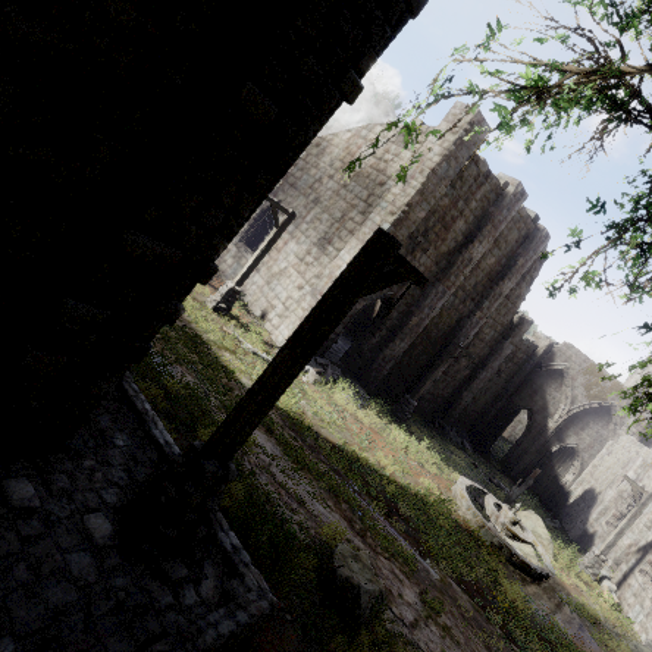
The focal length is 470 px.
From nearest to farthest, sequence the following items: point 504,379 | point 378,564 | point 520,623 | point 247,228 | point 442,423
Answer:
point 378,564, point 520,623, point 247,228, point 442,423, point 504,379

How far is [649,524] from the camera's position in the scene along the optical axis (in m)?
22.4

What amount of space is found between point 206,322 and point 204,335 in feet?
2.58

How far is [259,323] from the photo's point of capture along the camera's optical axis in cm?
2085

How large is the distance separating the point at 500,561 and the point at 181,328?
483 inches

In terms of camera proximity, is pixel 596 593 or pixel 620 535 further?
pixel 620 535

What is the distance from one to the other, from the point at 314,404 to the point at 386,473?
10.8 feet

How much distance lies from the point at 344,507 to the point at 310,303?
9314mm

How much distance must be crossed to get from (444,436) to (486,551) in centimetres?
1324

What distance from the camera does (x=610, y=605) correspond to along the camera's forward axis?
18.1m

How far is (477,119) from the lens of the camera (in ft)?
56.3

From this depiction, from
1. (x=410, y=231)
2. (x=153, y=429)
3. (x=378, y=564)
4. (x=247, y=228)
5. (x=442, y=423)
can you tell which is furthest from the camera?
(x=442, y=423)

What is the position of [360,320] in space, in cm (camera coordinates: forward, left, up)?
(3010, -228, 44)

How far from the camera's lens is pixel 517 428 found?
54.5 metres

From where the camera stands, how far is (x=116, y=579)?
575cm

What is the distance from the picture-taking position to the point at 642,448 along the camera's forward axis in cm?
2789

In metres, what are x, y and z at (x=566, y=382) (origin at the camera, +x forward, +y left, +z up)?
(31.86, -16.75, -3.87)

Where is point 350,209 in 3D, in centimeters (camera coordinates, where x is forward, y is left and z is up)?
(2030, -110, 521)

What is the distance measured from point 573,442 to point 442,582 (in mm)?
25268

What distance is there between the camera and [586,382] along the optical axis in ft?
104

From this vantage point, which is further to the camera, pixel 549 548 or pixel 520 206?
pixel 520 206

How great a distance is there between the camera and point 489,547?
1541 cm
